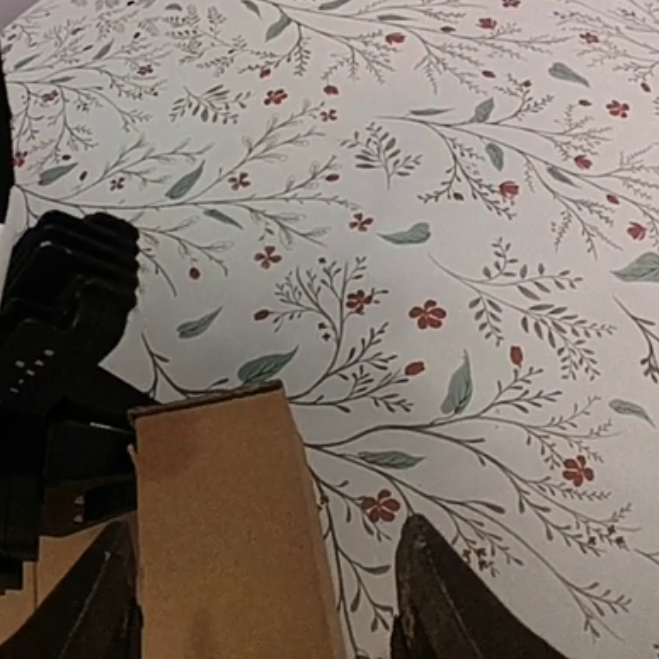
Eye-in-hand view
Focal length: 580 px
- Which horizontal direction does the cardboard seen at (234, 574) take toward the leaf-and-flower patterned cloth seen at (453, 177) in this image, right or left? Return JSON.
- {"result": "right"}
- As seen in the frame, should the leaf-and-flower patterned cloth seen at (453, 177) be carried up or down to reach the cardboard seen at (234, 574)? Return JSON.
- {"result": "down"}
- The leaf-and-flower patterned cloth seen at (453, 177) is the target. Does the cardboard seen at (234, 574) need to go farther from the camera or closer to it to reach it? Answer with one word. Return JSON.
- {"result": "farther"}
